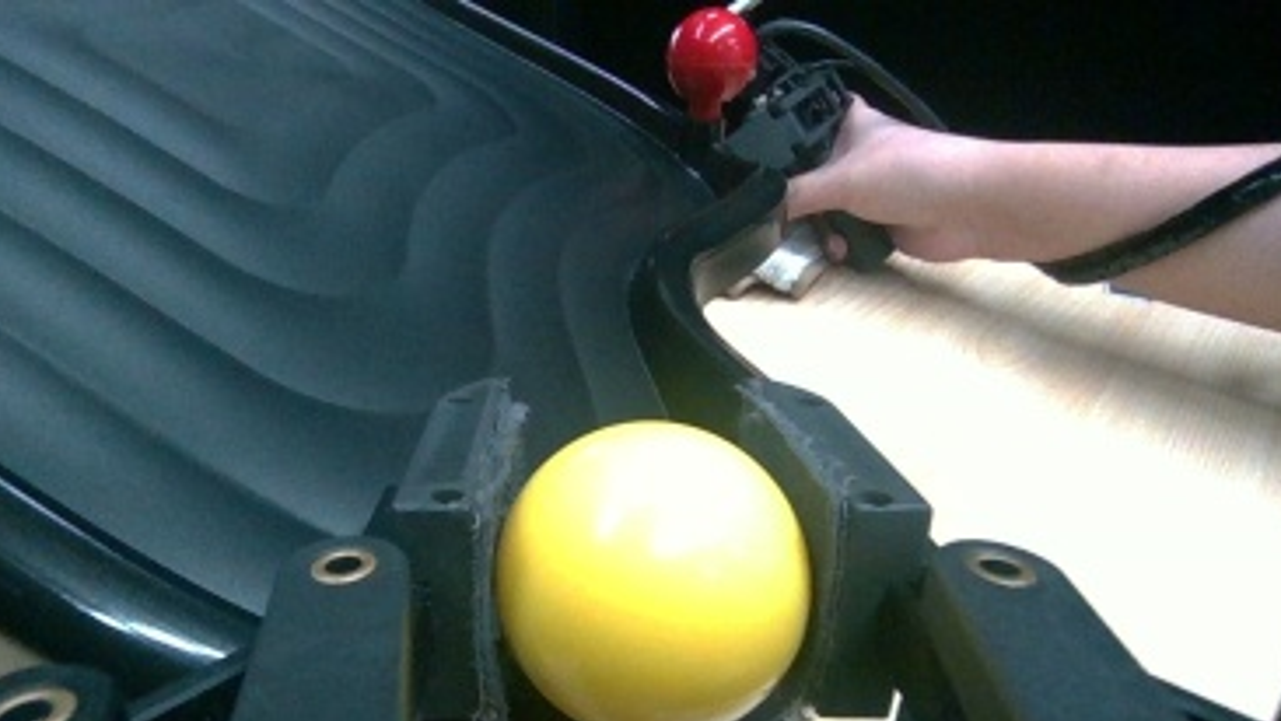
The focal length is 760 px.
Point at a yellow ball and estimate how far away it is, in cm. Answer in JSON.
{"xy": [652, 561], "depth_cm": 7.8}
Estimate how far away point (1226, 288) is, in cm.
31.9
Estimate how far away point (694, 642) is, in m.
0.076
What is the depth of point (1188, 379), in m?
0.352
